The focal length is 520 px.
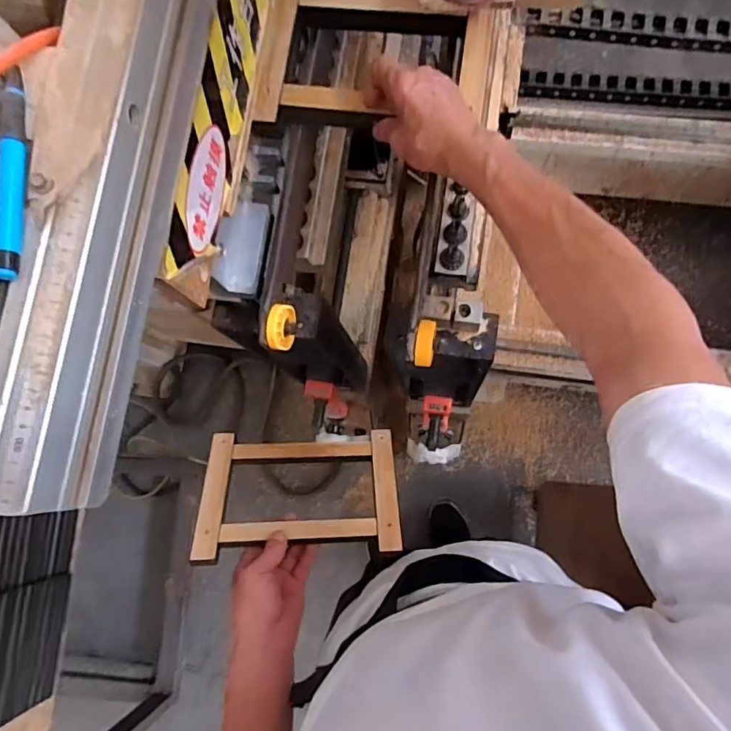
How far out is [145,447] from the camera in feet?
5.303

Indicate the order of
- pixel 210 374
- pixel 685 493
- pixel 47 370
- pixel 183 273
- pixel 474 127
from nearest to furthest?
pixel 685 493 → pixel 47 370 → pixel 183 273 → pixel 474 127 → pixel 210 374

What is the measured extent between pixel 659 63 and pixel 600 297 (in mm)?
1705

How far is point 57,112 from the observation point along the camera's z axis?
32.0 centimetres

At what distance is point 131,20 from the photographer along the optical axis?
0.334 metres

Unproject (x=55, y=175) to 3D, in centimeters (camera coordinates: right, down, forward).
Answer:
(-17.3, -10.6, 31.2)

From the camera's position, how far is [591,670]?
0.714 feet

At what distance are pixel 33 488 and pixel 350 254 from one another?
833 millimetres

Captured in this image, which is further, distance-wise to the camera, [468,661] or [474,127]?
[474,127]

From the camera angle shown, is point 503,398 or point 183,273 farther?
point 503,398

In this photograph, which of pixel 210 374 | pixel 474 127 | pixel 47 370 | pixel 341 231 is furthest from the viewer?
pixel 210 374

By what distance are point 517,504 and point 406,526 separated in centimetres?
32.3

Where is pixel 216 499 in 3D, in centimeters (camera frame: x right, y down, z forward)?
(-17.8, 16.5, 63.7)

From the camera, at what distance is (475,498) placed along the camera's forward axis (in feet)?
4.822

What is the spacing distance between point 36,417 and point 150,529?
1.520 meters

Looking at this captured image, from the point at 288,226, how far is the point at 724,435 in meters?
0.465

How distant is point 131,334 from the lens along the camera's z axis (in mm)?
365

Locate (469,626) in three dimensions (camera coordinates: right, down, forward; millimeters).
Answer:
(66, 165, 315)

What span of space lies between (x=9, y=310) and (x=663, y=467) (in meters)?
0.364

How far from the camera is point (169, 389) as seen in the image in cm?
161.4

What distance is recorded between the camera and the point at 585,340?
37.3 centimetres

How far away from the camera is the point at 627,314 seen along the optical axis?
0.336 metres

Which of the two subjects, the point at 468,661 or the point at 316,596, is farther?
the point at 316,596
